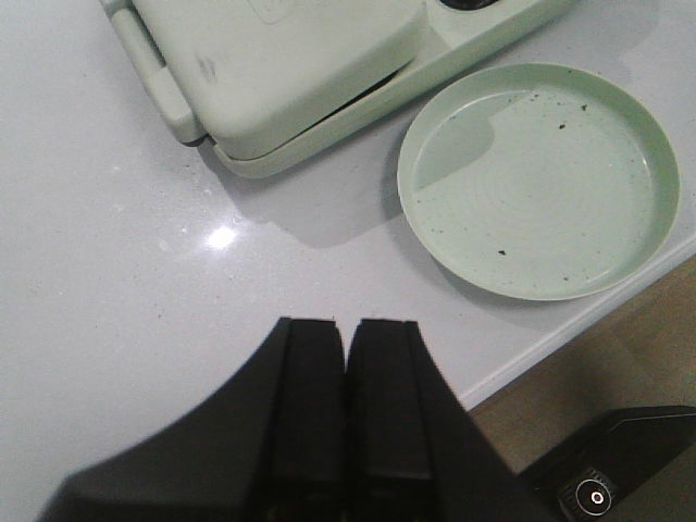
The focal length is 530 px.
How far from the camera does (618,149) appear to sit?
38.2cm

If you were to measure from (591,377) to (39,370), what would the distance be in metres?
0.966

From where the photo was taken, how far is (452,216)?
379 mm

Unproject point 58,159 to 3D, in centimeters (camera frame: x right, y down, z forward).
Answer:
(-24.5, -6.5, 45.3)

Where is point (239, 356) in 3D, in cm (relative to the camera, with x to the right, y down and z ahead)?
(-7.5, 8.2, 36.6)

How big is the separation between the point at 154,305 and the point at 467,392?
0.226 metres

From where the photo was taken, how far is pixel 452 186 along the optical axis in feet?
1.274

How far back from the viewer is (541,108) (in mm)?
404

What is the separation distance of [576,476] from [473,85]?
706 mm

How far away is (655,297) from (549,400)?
304 mm

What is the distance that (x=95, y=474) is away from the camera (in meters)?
0.063

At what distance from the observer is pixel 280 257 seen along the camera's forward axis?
0.392m

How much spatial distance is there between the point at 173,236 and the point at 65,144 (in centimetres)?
14.1

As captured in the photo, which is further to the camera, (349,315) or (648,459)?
(648,459)

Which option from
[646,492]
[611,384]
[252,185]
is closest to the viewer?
[252,185]

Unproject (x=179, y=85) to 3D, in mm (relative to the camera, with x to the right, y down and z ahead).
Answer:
(-111, -100, 353)

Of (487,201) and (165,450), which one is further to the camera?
(487,201)

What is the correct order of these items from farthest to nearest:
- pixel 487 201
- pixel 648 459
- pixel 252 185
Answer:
1. pixel 648 459
2. pixel 252 185
3. pixel 487 201

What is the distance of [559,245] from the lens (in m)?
0.361

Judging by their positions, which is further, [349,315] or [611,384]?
[611,384]

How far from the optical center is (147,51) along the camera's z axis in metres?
0.383

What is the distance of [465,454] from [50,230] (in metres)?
0.433

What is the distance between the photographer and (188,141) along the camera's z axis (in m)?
0.364
